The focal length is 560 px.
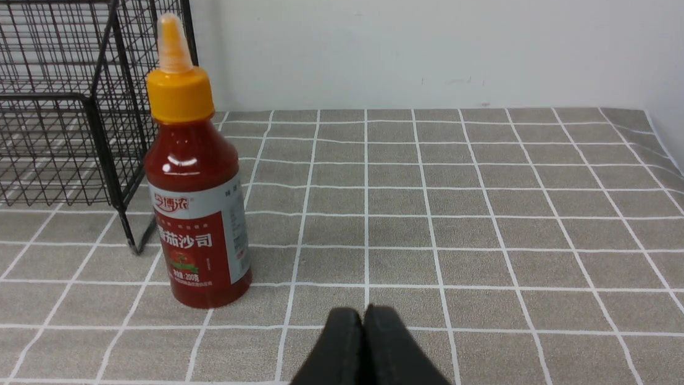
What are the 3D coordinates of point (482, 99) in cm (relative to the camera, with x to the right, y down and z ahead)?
(14.3, -9.5, 57.3)

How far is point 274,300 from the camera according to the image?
1.174 ft

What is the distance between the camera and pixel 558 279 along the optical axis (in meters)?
0.368

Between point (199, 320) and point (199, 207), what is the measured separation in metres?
0.079

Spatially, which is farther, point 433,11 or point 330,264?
point 433,11

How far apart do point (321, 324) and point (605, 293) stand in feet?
0.594

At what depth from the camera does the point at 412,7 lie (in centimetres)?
52.0

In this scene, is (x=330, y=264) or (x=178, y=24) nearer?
(x=178, y=24)

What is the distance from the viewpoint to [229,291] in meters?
0.350

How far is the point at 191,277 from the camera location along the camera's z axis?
0.337 metres

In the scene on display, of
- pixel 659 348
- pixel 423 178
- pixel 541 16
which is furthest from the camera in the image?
pixel 541 16

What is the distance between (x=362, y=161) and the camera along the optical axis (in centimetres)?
49.8

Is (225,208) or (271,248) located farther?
(271,248)

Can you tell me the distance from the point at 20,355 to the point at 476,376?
0.260 meters

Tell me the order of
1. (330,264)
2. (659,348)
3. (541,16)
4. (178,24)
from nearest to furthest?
(178,24) < (659,348) < (330,264) < (541,16)

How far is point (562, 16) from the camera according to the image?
1.709ft

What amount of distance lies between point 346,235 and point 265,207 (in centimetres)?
7.4

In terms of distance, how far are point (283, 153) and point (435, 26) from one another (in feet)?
0.611

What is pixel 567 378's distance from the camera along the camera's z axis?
11.93 inches

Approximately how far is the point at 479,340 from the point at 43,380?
0.246m

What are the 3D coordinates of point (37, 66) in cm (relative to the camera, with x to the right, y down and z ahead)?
(-30.2, -12.5, 56.2)

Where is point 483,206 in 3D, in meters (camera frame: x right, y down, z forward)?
(0.111, 0.011, 0.439)

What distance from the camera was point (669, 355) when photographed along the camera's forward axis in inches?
12.38
